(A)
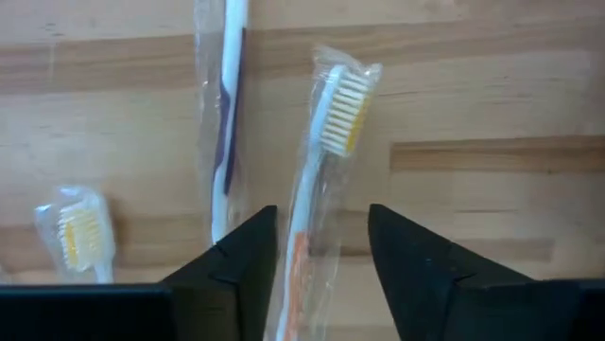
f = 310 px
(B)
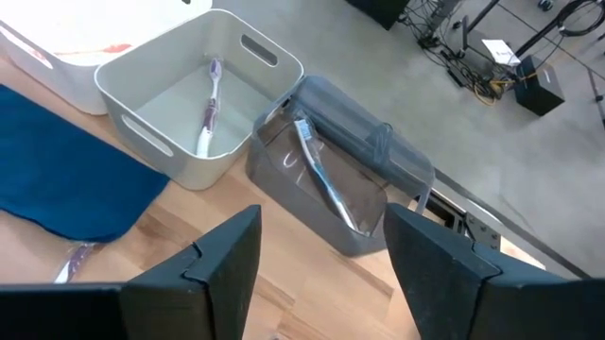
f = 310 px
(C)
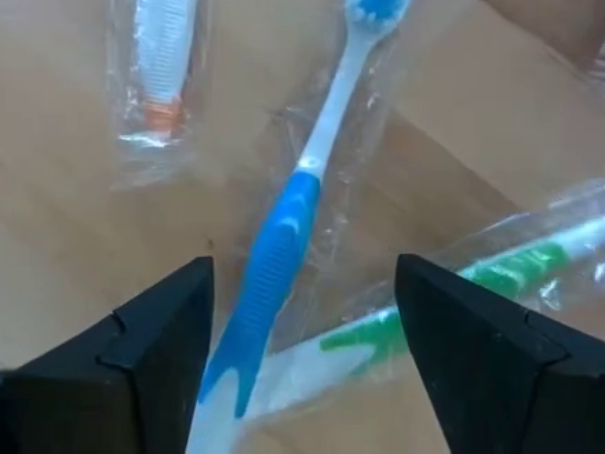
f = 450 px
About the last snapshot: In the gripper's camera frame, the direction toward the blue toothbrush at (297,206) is up.
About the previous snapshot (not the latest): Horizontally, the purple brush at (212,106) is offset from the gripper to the left.
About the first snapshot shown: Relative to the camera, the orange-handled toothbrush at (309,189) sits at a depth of 0.123 m.
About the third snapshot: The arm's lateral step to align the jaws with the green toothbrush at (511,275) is 0.045 m right.
